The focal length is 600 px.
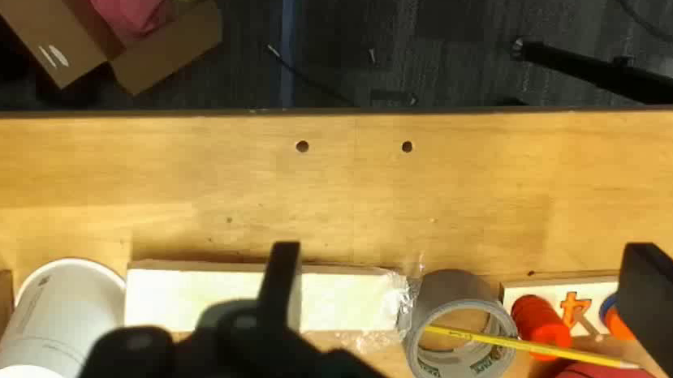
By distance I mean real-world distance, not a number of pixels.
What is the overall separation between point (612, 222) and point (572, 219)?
37 mm

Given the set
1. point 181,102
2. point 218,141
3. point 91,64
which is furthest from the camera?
point 181,102

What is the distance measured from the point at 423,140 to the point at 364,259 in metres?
0.112

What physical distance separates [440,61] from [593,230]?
0.963 meters

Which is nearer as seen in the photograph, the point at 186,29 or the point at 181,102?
the point at 186,29

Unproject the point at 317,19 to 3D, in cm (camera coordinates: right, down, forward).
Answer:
(-4.4, -38.4, 133.8)

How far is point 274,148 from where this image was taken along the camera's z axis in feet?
1.486

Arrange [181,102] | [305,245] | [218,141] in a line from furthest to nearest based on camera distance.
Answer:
[181,102], [305,245], [218,141]

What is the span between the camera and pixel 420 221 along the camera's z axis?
0.489 metres

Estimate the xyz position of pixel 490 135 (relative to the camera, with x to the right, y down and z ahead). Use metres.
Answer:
(0.122, -0.042, 0.467)

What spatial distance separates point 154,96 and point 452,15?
2.337 feet

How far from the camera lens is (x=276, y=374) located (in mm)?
96

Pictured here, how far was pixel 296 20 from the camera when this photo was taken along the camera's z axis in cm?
133.6

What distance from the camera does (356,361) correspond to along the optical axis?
96 millimetres

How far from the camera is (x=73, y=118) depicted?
432mm

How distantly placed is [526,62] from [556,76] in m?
0.089

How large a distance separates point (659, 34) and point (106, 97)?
1331 millimetres

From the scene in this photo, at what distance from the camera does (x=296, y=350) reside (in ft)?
0.342

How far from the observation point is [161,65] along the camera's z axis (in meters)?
1.218

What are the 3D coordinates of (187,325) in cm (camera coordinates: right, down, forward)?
(-11.4, 10.5, 46.1)

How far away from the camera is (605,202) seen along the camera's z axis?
500mm

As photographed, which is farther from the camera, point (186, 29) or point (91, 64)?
point (186, 29)

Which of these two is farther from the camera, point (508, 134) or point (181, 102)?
point (181, 102)
